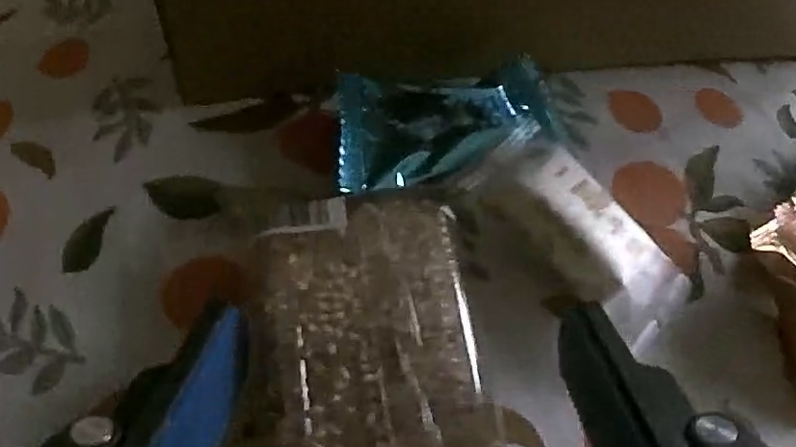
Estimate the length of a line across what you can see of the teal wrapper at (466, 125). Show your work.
Real size ≈ 6.3 cm
Edges: (338, 135), (555, 119)
Size in the image = √((555 - 338)² + (135 - 119)²) = 218 px
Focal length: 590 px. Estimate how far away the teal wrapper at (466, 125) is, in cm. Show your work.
Depth = focal length × real size / size in the image = 590 × 6.3 / 218 = 17.1 cm
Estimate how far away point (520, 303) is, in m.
0.145
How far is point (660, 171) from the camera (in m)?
0.177
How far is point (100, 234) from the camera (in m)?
0.145
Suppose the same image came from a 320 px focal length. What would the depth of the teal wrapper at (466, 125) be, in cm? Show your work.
Depth = focal length × real size / size in the image = 320 × 6.3 / 218 = 9.2 cm
